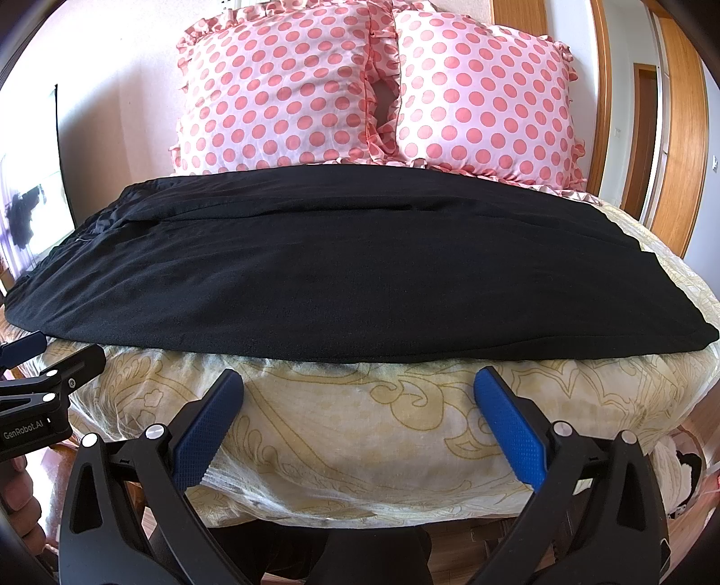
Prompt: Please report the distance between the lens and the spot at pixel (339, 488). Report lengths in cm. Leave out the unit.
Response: 8.4

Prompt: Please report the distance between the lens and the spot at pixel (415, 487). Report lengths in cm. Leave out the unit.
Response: 8.2

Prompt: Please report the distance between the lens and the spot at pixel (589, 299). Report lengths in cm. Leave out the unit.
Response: 13.8

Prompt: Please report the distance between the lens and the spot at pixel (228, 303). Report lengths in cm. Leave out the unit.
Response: 15.1

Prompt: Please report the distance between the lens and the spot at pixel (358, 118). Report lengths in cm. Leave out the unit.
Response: 43.8

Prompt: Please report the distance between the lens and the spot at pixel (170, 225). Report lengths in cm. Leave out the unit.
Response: 26.5

